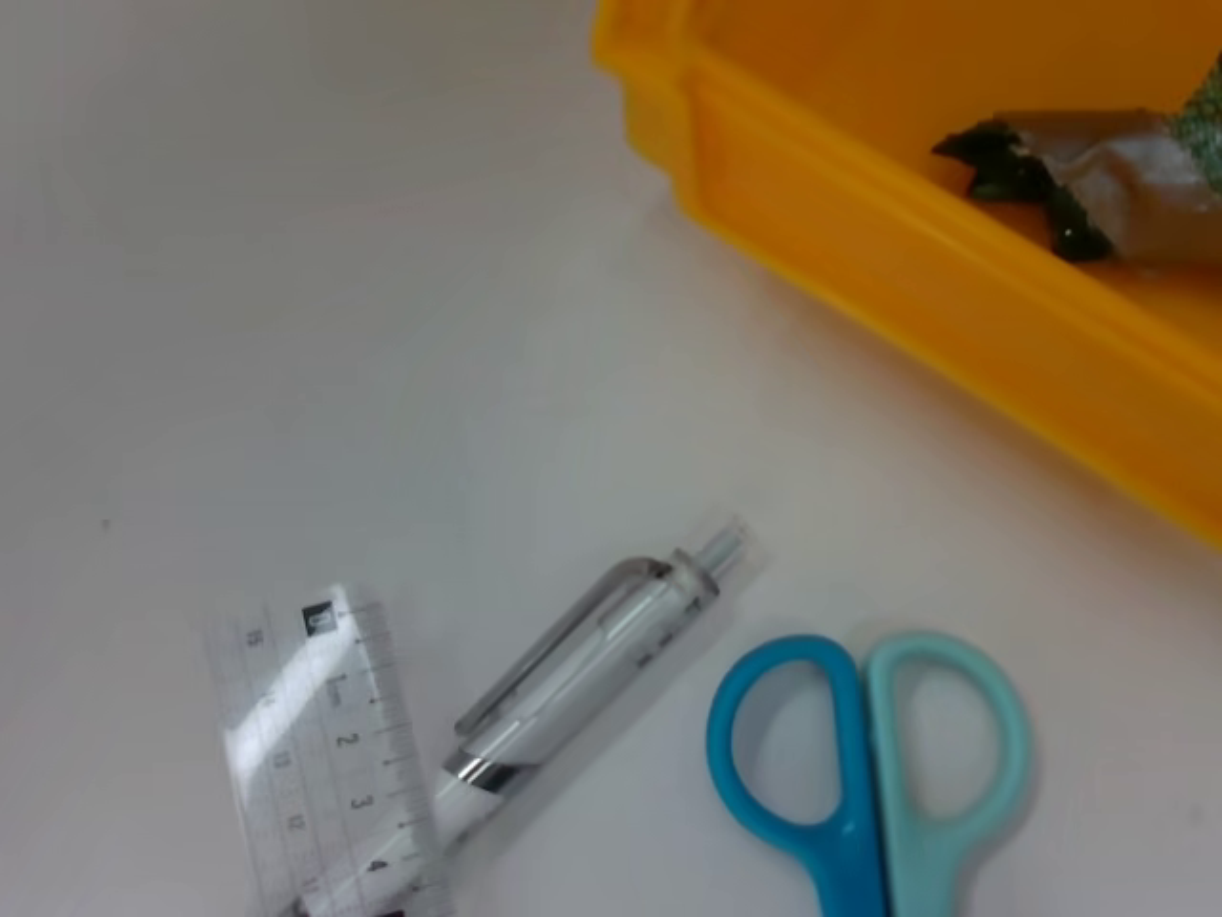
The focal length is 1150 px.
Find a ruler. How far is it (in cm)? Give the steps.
Location: (316, 725)
Edge pixels: (231, 776), (412, 748)
Span in pixels = √((412 − 231)² + (776 − 748)²) = 183 px
Real span ≈ 3.1 cm
Distance = focal length × real span / span in pixels = 1150 × 3.1 / 183 = 19.5 cm
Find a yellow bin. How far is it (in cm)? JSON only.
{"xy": [791, 115], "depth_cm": 16.2}
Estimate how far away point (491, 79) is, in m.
0.233
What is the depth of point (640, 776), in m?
0.196
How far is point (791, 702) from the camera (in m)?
0.199
